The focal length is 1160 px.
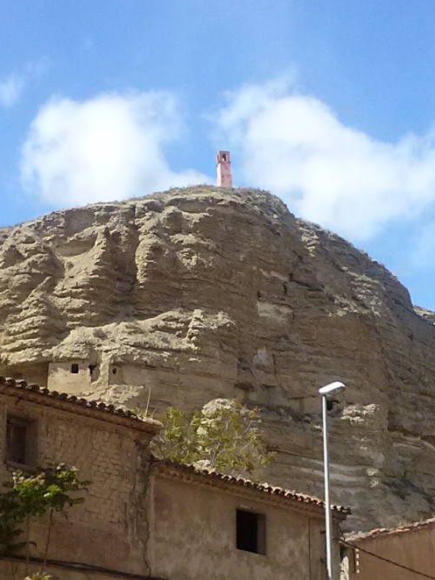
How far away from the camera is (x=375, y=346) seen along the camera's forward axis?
5236 centimetres

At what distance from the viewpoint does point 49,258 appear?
49.2 m

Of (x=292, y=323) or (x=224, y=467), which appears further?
(x=292, y=323)

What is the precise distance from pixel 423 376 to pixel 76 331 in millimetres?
18016

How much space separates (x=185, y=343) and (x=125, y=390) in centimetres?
412

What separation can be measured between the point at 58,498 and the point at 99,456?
1.81 m

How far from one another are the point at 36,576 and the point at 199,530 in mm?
3878

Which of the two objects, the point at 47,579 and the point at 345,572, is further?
the point at 345,572

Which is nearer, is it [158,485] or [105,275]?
[158,485]

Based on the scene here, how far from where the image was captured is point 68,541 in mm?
16802

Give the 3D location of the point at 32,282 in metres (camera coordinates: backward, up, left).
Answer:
(-48.01, 0.30, 7.61)

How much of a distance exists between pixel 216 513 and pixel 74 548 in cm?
307

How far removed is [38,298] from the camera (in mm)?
46967

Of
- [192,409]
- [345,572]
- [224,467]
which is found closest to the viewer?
[345,572]

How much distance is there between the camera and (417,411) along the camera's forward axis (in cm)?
5226

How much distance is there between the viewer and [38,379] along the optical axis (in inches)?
1757

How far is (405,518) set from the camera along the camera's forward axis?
1754 inches

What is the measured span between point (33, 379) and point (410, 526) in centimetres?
2244

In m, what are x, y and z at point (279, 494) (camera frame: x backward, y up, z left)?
(-20.02, -3.53, -1.07)

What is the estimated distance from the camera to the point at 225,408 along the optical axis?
136ft

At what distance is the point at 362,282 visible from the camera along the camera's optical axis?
5665cm

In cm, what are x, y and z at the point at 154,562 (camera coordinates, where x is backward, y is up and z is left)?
(-1788, -420, 97)

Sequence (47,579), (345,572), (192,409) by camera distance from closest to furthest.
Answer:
(47,579), (345,572), (192,409)
